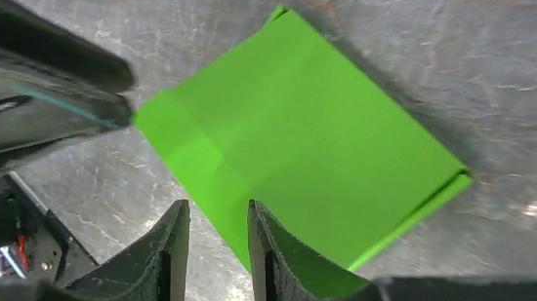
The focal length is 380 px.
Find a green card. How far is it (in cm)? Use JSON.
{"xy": [279, 125], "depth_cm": 18.0}
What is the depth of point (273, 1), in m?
0.235
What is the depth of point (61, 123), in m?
0.141
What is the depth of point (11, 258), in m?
0.468
